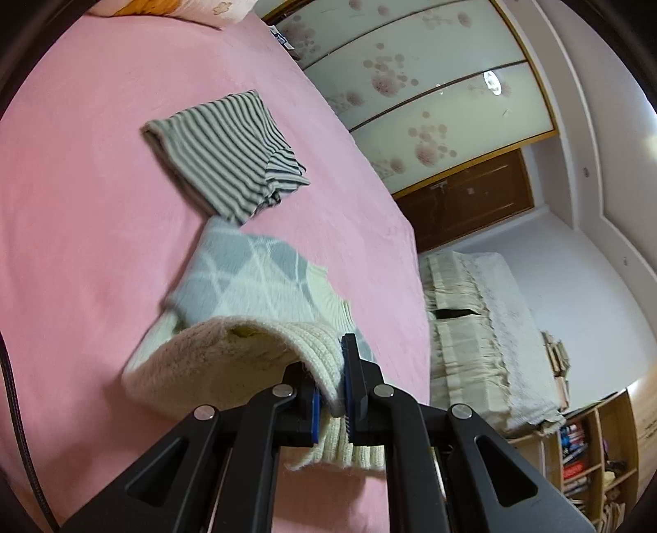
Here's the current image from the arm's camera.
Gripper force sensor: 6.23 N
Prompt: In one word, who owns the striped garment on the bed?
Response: Unknown

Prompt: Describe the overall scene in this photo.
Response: A black gripper is holding a soft, pale knit garment above a pink bed, with a folded striped garment lying nearby. In the background are a wardrobe with floral panels, a brown door, something draped in pale ruffled fabric, and a wooden shelf holding various items.

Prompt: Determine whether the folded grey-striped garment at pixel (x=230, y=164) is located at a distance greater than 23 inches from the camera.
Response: nope

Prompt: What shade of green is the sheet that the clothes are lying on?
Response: The sheet is pink, not green.

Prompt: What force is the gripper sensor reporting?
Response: 6.23 N

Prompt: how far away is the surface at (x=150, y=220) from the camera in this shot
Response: around 9.1 inches

